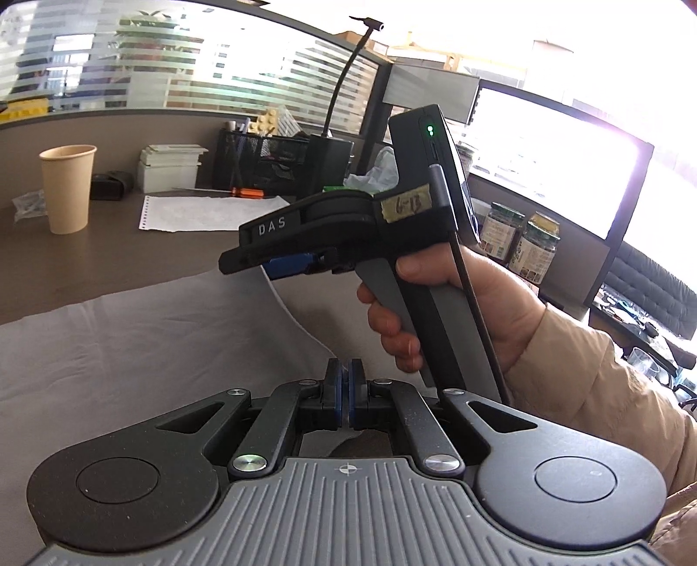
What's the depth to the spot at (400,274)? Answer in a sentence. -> The depth of the spot at (400,274) is 19.5 cm.
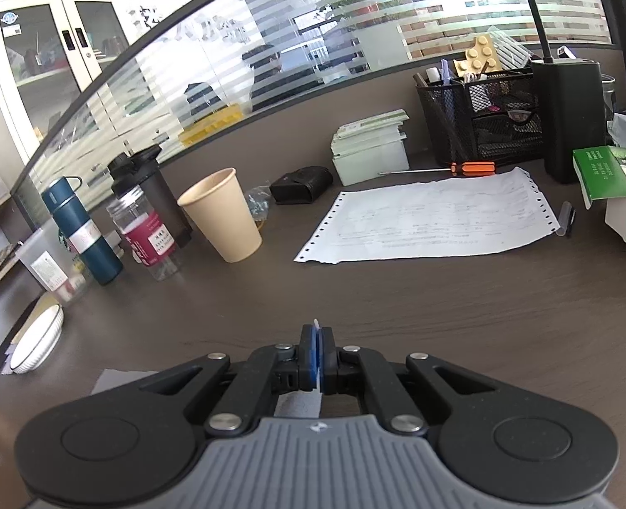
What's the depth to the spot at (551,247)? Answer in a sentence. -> The depth of the spot at (551,247) is 18.9 cm.
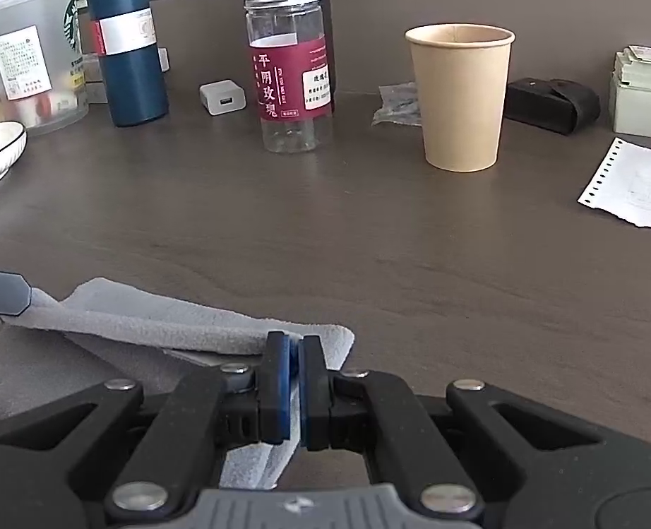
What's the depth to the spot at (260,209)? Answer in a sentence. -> The depth of the spot at (260,209) is 34.8 cm.
